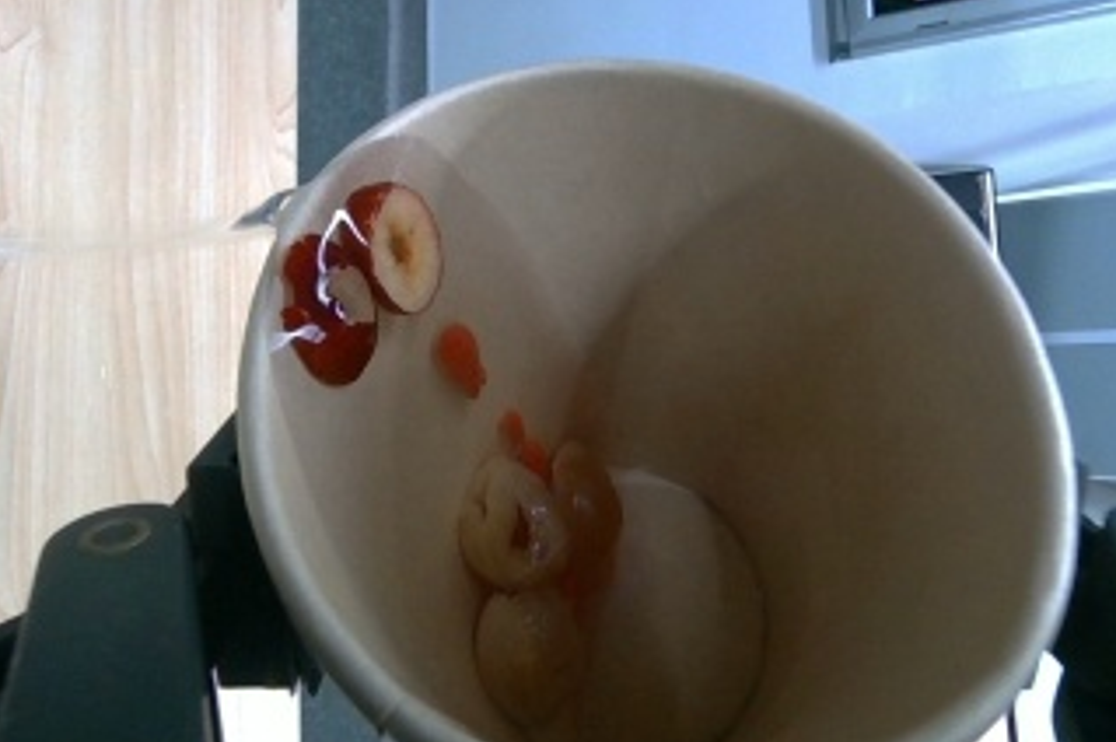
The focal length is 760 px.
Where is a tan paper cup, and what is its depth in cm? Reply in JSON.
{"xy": [739, 306], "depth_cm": 11.2}
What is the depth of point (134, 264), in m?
0.381
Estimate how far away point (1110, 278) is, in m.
1.732
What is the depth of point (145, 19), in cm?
39.5
